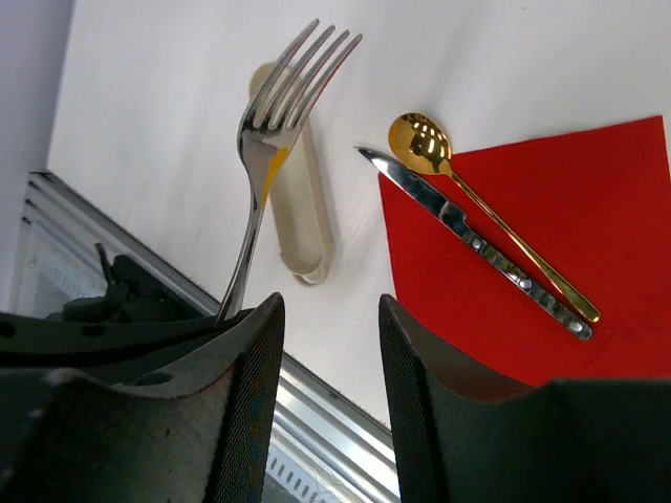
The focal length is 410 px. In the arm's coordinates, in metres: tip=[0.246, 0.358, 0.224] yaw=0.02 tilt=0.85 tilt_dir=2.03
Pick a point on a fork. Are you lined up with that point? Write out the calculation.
Fork: at (274, 119)
Spot straight below the gripper: (446, 245)
Offset right in the picture ≈ -0.021 m
Offset up in the picture ≈ 0.064 m
Picture right, in the arm's axes = (cos(yaw), sin(yaw)) = (cos(0.02), sin(0.02)) = (1.000, 0.020)
Picture up, in the arm's axes = (-sin(yaw), cos(yaw)) = (-0.020, 1.000)
Move = offset right × picture right + offset up × picture up = -0.021 × (1.000, 0.020) + 0.064 × (-0.020, 1.000) = (-0.022, 0.064) m
Target = tip + move = (0.246, 0.358) + (-0.022, 0.064) = (0.224, 0.422) m
Distance to move = √((-0.022)² + 0.064²) = 0.068 m
Lined up (within 0.02 m)? 0.068 ≥ 0.02, so no
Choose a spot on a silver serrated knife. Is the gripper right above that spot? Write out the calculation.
Silver serrated knife: at (451, 215)
Spot straight below the gripper: (446, 245)
Offset right in the picture ≈ 0.003 m
Offset up in the picture ≈ 0.024 m
Picture right, in the arm's axes = (cos(yaw), sin(yaw)) = (cos(0.02), sin(0.02)) = (1.000, 0.020)
Picture up, in the arm's axes = (-sin(yaw), cos(yaw)) = (-0.020, 1.000)
Move = offset right × picture right + offset up × picture up = 0.003 × (1.000, 0.020) + 0.024 × (-0.020, 1.000) = (0.003, 0.024) m
Target = tip + move = (0.246, 0.358) + (0.003, 0.024) = (0.249, 0.382) m
Distance to move = √(0.003² + 0.024²) = 0.024 m
Lined up (within 0.02 m)? 0.024 ≥ 0.02, so no
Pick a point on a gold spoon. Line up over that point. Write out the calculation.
Gold spoon: at (417, 140)
Spot straight below the gripper: (446, 245)
Offset right in the picture ≈ -0.020 m
Offset up in the picture ≈ 0.080 m
Picture right, in the arm's axes = (cos(yaw), sin(yaw)) = (cos(0.02), sin(0.02)) = (1.000, 0.020)
Picture up, in the arm's axes = (-sin(yaw), cos(yaw)) = (-0.020, 1.000)
Move = offset right × picture right + offset up × picture up = -0.020 × (1.000, 0.020) + 0.080 × (-0.020, 1.000) = (-0.022, 0.080) m
Target = tip + move = (0.246, 0.358) + (-0.022, 0.080) = (0.224, 0.438) m
Distance to move = √((-0.022)² + 0.080²) = 0.083 m
Lined up before moving (within 0.02 m)? 0.083 ≥ 0.02, so no
